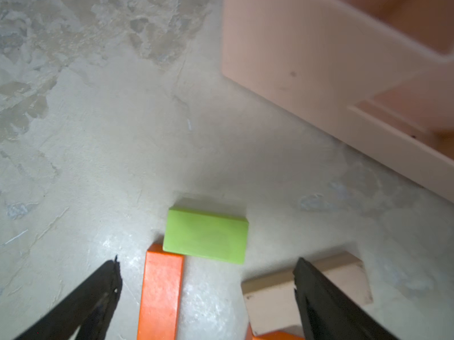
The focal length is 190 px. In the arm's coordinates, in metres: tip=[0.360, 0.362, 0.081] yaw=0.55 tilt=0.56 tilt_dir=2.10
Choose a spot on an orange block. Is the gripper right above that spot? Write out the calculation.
Orange block: pixel (159, 305)
Spot straight below the gripper: (207, 247)
Error right in the image ≈ -0.036 m
Error up in the image ≈ -0.042 m
Image right, in the arm's axes = (cos(yaw), sin(yaw)) = (cos(0.55), sin(0.55)) = (0.853, 0.523)
Image up, in the arm's axes = (-sin(yaw), cos(yaw)) = (-0.523, 0.853)
Move = error right × image right + error up × image up = -0.036 × (0.853, 0.523) + (-0.042) × (-0.523, 0.853) = (-0.009, -0.055) m
Goal = tip + move = (0.360, 0.362) + (-0.009, -0.055) = (0.351, 0.307) m
Length of the move = √((-0.009)² + (-0.055)²) = 0.056 m
Lined up (within 0.02 m)? 0.056 ≥ 0.02, so no
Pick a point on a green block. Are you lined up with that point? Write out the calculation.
Green block: pixel (205, 235)
Spot straight below the gripper: (207, 247)
Error right in the image ≈ -0.001 m
Error up in the image ≈ 0.009 m
Image right, in the arm's axes = (cos(yaw), sin(yaw)) = (cos(0.55), sin(0.55)) = (0.853, 0.523)
Image up, in the arm's axes = (-sin(yaw), cos(yaw)) = (-0.523, 0.853)
Move = error right × image right + error up × image up = -0.001 × (0.853, 0.523) + 0.009 × (-0.523, 0.853) = (-0.006, 0.007) m
Goal = tip + move = (0.360, 0.362) + (-0.006, 0.007) = (0.354, 0.369) m
Length of the move = √((-0.006)² + 0.007²) = 0.009 m
Lined up (within 0.02 m)? 0.009 < 0.02, so yes
